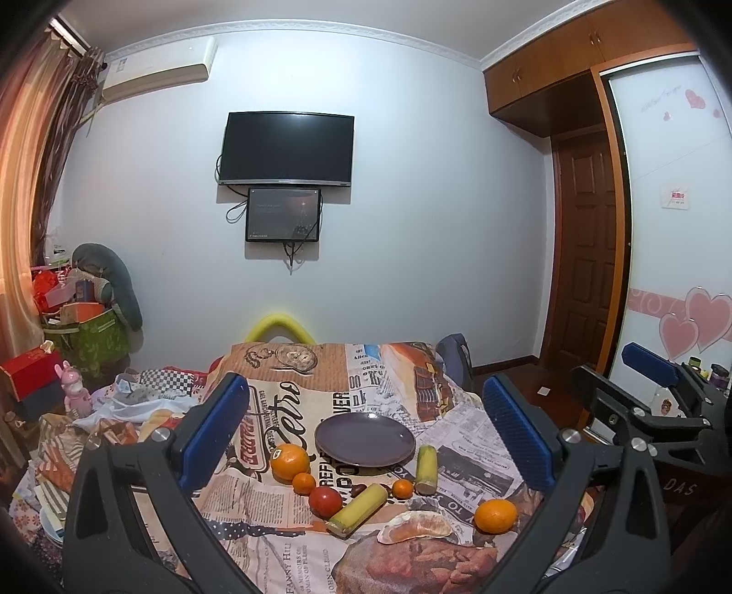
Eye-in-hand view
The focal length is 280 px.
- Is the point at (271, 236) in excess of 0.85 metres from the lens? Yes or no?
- Yes.
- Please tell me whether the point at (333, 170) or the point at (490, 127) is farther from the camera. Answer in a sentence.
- The point at (490, 127) is the farther one.
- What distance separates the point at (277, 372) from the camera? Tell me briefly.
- Around 0.70 metres.
